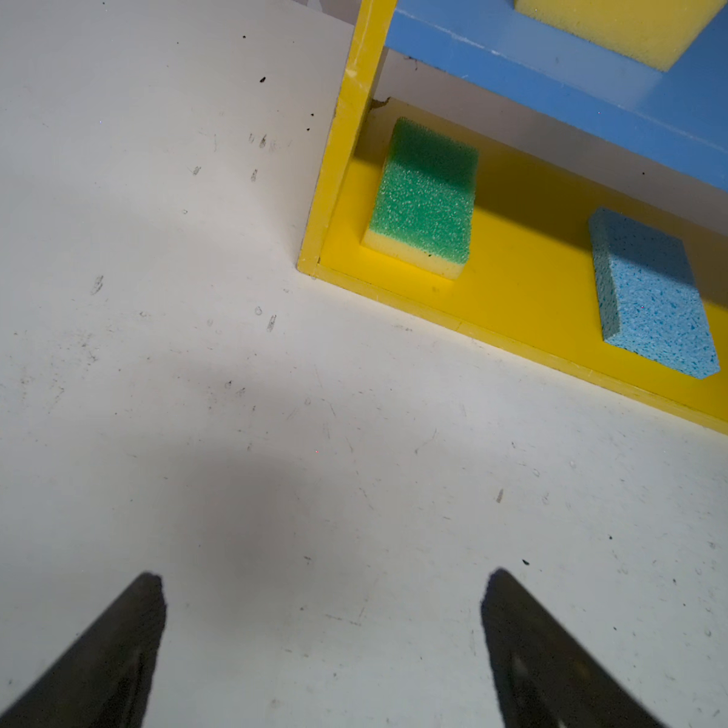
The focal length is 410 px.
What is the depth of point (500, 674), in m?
0.087
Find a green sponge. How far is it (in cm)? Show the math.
Position in the image: (425, 202)
Edges: (379, 185), (473, 210)
Span in pixels = √((473 - 379)² + (210 - 185)²) = 97 px
Real span ≈ 6.7 cm
Depth = focal length · real span / span in pixels = 410 · 6.7 / 97 = 28.3 cm
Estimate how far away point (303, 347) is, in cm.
24.2
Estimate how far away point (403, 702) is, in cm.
17.4
